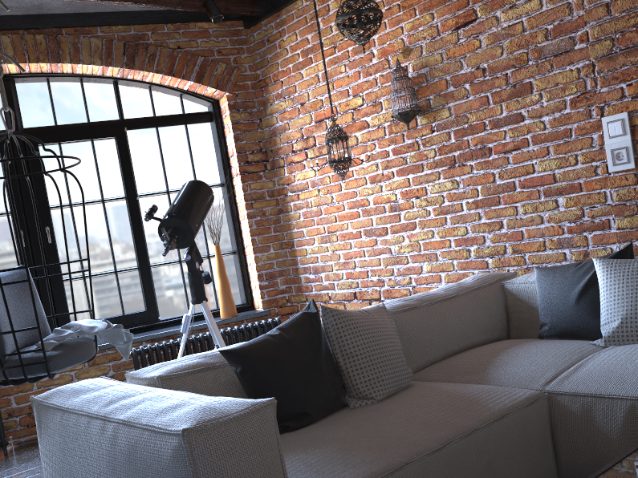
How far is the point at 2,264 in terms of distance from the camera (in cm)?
3920

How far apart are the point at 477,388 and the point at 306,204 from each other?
107 inches

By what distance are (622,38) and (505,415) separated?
191 centimetres

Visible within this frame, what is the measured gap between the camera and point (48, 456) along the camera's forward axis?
2.17 metres

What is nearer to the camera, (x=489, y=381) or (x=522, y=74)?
(x=489, y=381)

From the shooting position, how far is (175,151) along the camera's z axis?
138 ft

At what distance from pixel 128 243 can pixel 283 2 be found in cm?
3820

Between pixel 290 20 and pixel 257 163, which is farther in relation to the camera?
pixel 257 163

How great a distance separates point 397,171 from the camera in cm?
435

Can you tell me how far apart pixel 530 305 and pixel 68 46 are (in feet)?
11.2

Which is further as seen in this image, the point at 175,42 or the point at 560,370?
the point at 175,42

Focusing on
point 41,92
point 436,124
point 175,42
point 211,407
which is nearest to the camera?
point 211,407

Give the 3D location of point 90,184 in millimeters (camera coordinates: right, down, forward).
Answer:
(-13131, -3145, 41023)

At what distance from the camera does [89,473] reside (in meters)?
1.91

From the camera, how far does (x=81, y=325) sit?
340cm

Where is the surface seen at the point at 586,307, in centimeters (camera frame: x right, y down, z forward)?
(111, 28, 294)

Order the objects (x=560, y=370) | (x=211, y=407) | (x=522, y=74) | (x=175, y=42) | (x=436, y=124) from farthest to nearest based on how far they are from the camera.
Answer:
(x=175, y=42) > (x=436, y=124) > (x=522, y=74) > (x=560, y=370) > (x=211, y=407)

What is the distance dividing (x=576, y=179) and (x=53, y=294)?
11.5 feet

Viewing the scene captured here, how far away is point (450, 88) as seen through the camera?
3.97m

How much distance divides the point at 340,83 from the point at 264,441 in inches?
131

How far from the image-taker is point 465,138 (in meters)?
3.94

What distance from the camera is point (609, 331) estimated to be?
273 cm

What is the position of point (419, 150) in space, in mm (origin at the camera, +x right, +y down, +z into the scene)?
(589, -519, 4200)
